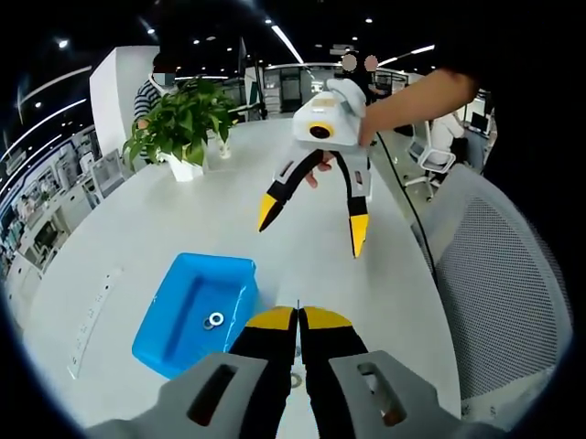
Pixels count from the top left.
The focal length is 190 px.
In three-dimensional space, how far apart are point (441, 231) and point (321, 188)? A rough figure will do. 29 cm.
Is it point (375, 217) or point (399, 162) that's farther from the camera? Point (399, 162).
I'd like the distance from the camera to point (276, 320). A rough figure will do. 9 cm.
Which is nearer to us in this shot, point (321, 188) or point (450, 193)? Point (450, 193).
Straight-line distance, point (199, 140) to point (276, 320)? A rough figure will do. 54 cm.
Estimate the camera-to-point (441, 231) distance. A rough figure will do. 27 cm.
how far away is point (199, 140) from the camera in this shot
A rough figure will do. 47 cm.
